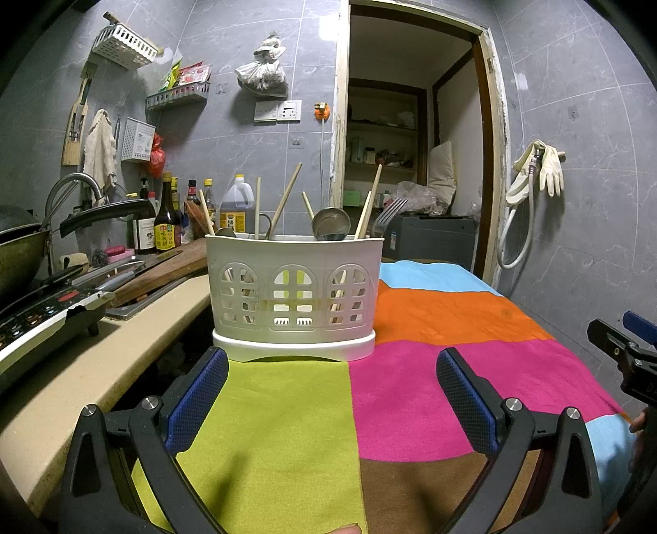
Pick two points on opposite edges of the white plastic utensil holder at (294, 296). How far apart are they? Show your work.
Real span: about 17.3 cm
Edges: (210, 296), (376, 296)
Span in the image = 376 - 210 = 166 px
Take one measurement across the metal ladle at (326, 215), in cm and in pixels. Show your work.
Real span: about 3.6 cm
Edges: (311, 219), (343, 211)
Span in the image = sqrt((343 - 311)^2 + (219 - 211)^2) = 33 px
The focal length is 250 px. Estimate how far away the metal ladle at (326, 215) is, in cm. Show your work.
Distance = focal length * real span / span in the image = 250 * 3.6 / 33 = 27.3 cm
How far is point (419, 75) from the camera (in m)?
1.61
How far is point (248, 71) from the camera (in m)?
0.62
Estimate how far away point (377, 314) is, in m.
0.37
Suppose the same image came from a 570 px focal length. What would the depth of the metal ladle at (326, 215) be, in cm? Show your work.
Distance = focal length * real span / span in the image = 570 * 3.6 / 33 = 62.2 cm
